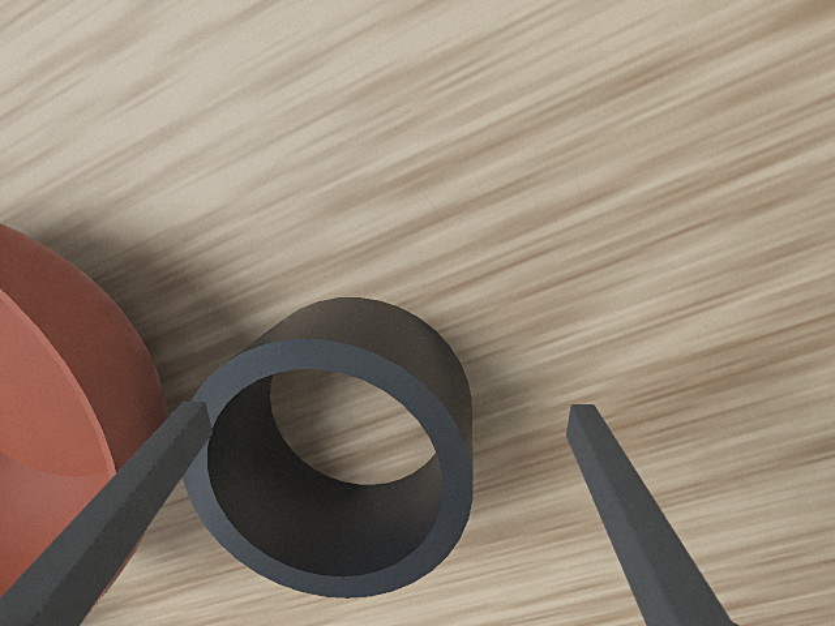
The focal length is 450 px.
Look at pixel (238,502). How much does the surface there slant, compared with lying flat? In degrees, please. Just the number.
90

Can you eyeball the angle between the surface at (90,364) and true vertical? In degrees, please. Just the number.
2

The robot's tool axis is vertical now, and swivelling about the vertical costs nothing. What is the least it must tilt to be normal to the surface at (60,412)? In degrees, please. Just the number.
0

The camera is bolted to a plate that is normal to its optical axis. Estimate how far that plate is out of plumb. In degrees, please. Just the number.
72

